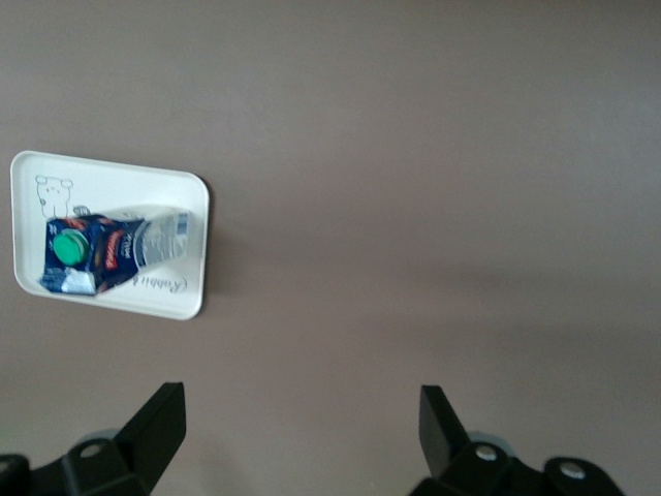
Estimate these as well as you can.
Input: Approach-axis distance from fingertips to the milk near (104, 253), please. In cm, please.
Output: That'd be 26.8 centimetres.
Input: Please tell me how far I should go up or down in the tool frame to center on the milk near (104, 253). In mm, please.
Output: Shift 25 millimetres up.
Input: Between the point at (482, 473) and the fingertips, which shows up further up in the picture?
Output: The fingertips are further up in the picture.
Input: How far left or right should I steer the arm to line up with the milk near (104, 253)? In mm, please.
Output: Approximately 231 millimetres to the left.
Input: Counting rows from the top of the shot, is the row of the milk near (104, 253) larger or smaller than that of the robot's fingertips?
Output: The row number is smaller for the milk near (104, 253).
